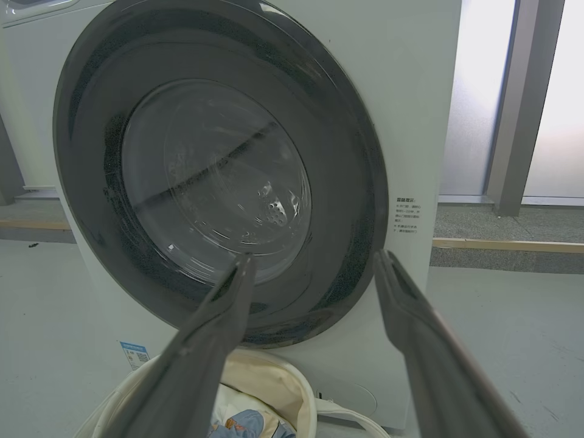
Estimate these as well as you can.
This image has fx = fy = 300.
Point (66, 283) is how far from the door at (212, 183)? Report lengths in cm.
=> Somewhere around 103.4 cm.
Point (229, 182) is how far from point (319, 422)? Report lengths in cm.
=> Somewhere around 47.8 cm.
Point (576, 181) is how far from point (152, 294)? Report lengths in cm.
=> Somewhere around 151.1 cm.
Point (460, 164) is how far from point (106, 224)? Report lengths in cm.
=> Somewhere around 126.2 cm.
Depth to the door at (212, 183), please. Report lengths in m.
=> About 0.469 m.
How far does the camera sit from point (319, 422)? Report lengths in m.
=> Close to 0.564 m.
